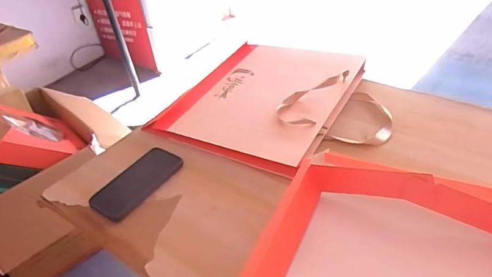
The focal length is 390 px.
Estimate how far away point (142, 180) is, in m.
0.672
